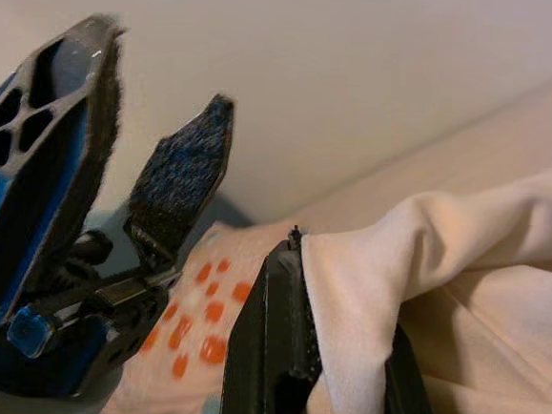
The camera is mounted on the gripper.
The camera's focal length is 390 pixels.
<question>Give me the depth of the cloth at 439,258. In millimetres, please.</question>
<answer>85 mm</answer>
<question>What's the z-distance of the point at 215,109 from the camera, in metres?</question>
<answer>0.133 m</answer>
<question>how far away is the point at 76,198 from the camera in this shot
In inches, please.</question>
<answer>3.4 in</answer>
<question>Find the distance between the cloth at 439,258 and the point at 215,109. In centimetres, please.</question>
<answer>8.7 cm</answer>
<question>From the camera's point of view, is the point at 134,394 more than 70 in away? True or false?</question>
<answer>false</answer>
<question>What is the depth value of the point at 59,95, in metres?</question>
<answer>0.086 m</answer>
